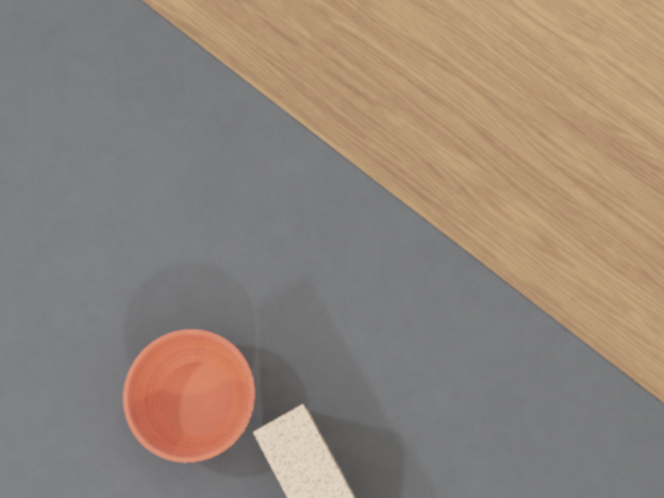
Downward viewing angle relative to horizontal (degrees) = 77
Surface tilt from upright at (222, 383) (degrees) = 89
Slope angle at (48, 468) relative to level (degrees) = 0
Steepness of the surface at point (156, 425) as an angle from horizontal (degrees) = 52
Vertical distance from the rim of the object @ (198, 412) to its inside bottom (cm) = 3.2
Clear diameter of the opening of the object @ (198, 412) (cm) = 8.3
